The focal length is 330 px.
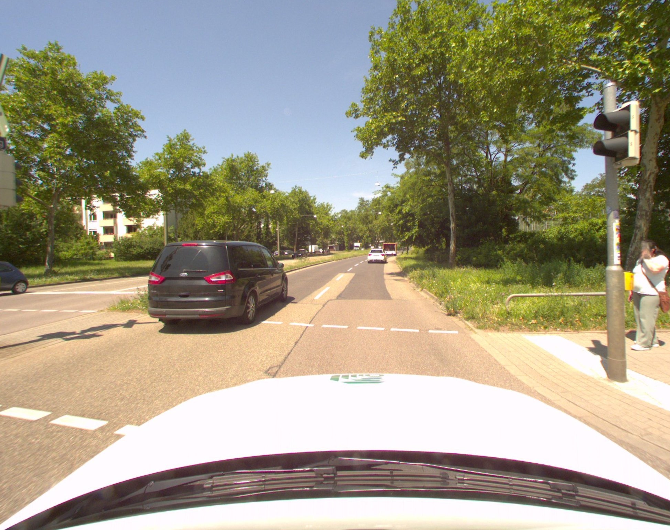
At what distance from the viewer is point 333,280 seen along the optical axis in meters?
15.0

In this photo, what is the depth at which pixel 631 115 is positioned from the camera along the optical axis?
122 inches

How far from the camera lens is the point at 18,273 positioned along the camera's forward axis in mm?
14455

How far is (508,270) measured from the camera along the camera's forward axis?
12.4 meters

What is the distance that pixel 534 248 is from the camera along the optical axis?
625 inches

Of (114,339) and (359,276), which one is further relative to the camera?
(359,276)

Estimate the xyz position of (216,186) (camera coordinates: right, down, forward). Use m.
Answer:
(-11.36, -7.48, 32.60)

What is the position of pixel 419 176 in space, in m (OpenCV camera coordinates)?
(6.02, -6.13, 22.89)

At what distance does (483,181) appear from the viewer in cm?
2526

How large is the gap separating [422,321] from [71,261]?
47225 millimetres

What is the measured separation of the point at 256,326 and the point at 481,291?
17.1 feet

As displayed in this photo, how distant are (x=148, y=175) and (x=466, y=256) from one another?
88.0 ft

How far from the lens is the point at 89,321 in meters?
7.15

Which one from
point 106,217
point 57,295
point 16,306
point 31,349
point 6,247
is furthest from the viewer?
point 106,217

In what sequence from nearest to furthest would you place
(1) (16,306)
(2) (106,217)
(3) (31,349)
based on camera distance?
(3) (31,349) < (1) (16,306) < (2) (106,217)

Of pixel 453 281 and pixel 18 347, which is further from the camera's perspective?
pixel 453 281

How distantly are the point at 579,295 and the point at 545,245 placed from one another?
403 inches

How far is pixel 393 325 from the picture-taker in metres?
6.21

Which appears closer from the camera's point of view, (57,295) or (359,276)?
(57,295)

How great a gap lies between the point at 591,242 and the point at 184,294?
50.2 feet

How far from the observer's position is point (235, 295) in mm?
6170

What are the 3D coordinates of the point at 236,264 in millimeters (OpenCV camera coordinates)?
(-1790, -12, 6292)

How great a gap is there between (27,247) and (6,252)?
1.54m
